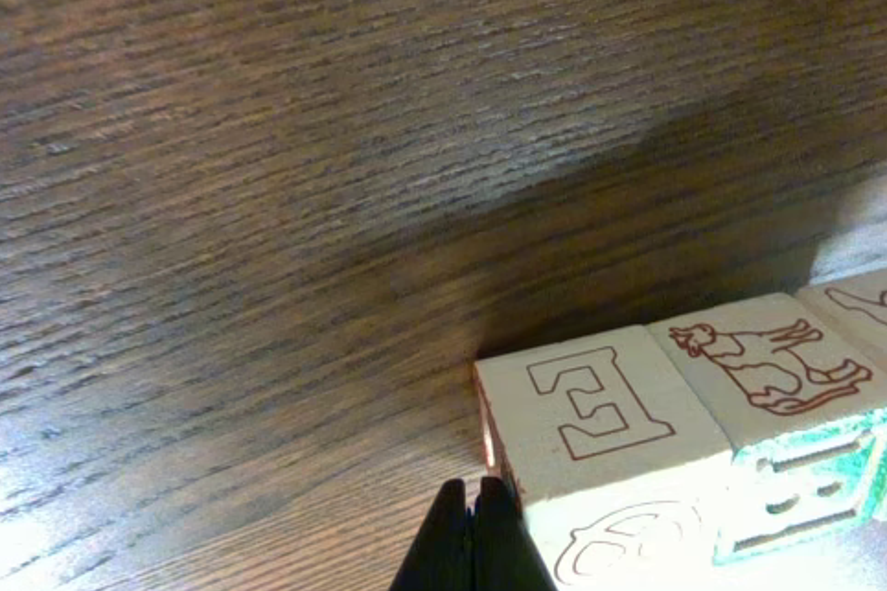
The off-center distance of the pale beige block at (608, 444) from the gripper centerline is 0.019 m right.
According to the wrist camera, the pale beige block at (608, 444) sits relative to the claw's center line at 0.016 m up.
